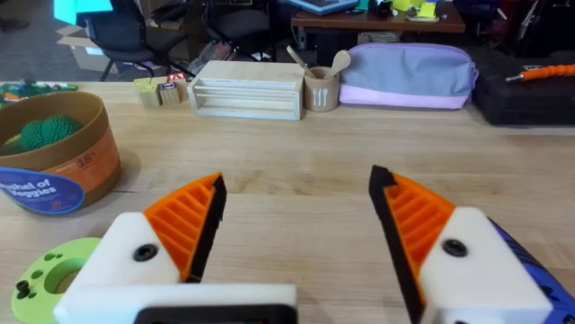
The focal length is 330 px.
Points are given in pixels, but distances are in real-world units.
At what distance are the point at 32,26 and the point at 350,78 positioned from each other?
463.5cm

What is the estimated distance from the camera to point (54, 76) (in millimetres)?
2745

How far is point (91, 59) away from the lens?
2831mm

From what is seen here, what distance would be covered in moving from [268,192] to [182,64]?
2.54 metres

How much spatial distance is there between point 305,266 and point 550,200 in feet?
1.03

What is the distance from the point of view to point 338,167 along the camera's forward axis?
45.6cm

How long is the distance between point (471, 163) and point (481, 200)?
74mm

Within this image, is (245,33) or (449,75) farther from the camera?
(245,33)

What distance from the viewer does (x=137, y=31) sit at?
6.714 ft

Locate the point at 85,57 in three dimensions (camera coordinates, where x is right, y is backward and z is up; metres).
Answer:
(-1.766, -2.820, 0.862)

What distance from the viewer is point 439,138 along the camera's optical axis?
19.93 inches

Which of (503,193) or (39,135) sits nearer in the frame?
(39,135)

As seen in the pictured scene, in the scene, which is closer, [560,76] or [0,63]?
[560,76]

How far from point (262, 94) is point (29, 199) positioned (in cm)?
34.5

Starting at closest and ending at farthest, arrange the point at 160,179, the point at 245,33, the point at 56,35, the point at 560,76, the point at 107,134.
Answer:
the point at 107,134 → the point at 160,179 → the point at 560,76 → the point at 245,33 → the point at 56,35

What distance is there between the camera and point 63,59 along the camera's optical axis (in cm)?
299.9

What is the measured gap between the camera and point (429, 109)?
22.61 inches

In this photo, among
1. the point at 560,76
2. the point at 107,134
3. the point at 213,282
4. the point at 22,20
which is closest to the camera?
the point at 213,282

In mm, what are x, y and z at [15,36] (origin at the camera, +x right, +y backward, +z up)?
(-2953, -3518, 1297)

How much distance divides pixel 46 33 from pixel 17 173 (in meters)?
4.27

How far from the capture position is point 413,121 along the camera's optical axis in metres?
0.54

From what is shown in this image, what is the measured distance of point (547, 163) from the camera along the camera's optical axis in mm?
455

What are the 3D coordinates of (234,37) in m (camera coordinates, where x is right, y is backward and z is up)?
(-0.408, -2.343, 0.856)
